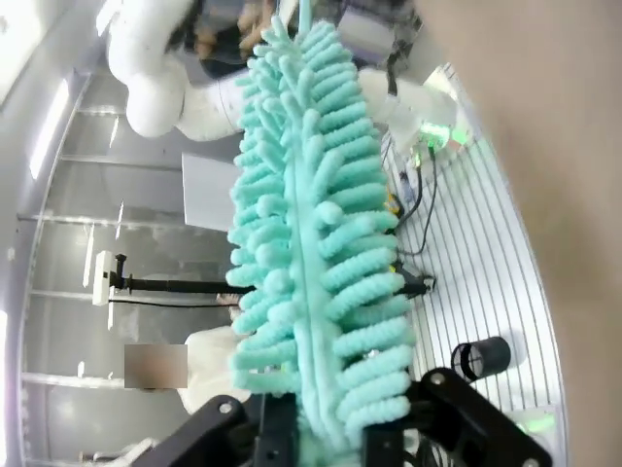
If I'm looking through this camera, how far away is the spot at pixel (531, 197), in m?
It's 0.4 m away.

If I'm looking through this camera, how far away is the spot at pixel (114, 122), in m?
It's 3.0 m away.

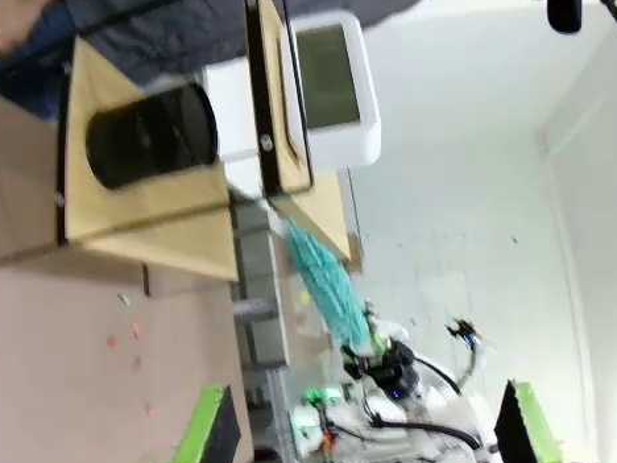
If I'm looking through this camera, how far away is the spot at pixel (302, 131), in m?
It's 0.4 m away.

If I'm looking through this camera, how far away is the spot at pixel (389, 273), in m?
It's 3.4 m away.

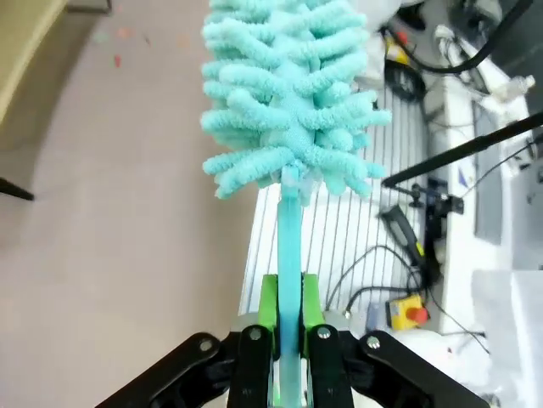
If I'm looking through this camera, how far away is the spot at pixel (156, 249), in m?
It's 0.5 m away.

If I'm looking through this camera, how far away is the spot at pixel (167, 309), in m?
It's 0.5 m away.

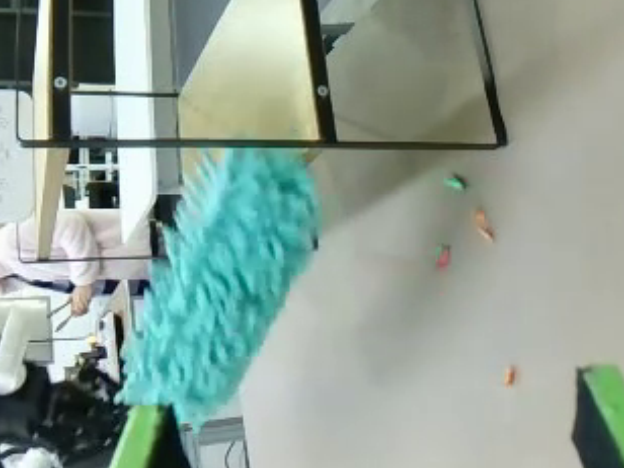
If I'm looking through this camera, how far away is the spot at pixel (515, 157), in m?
It's 0.5 m away.

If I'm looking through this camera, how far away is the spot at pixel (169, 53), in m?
It's 2.1 m away.

